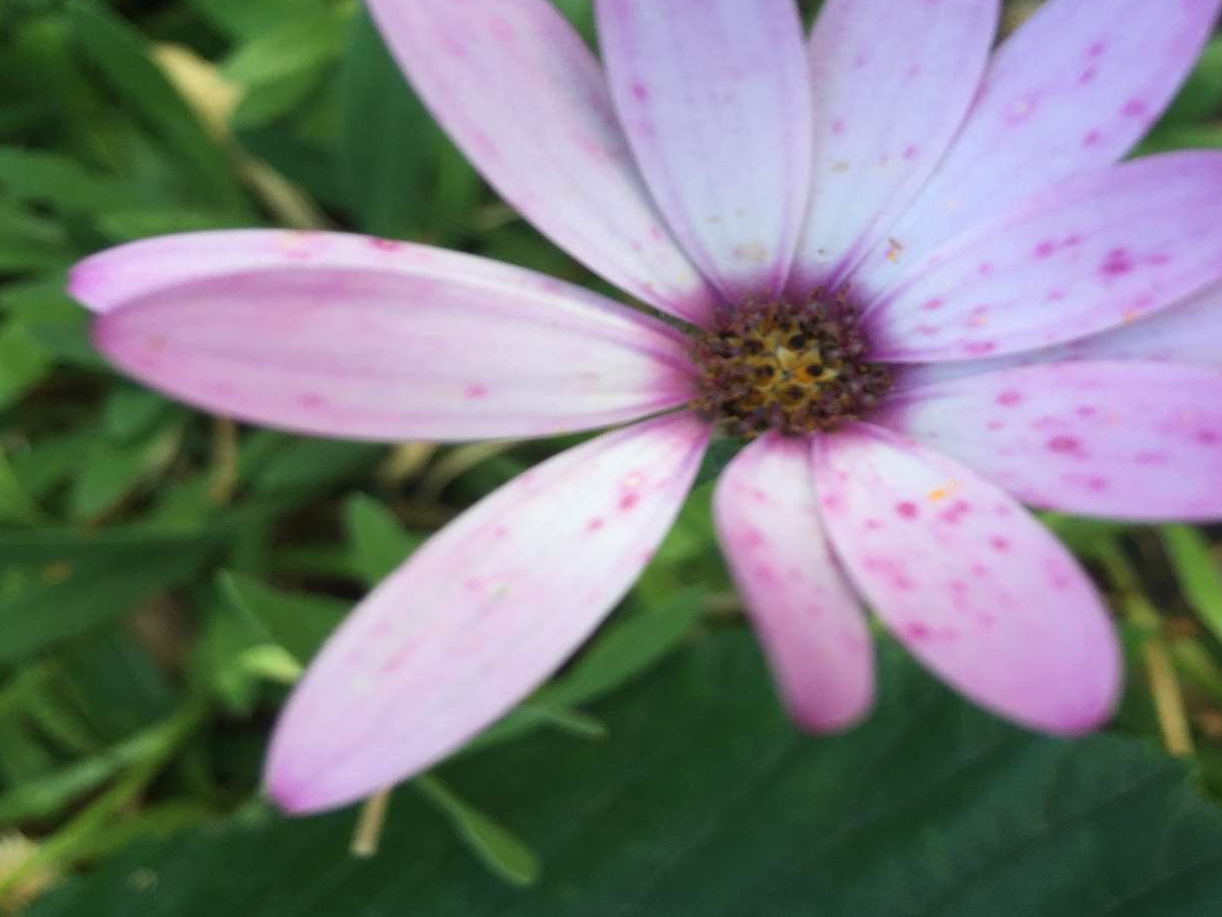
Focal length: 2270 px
**Determine whether the dark purple disc florets near 785,367 or the narrow green leaf near 31,616 is closer to the camera.**
the dark purple disc florets

**Give me the width of the flower petal near 384,342, please.**
approx. 0.9 cm

**The flower petal near 384,342 length?**
approx. 2.8 cm

**Which has the larger distance to the camera, the flower petal near 384,342 or the green leaf near 755,818?**
the green leaf

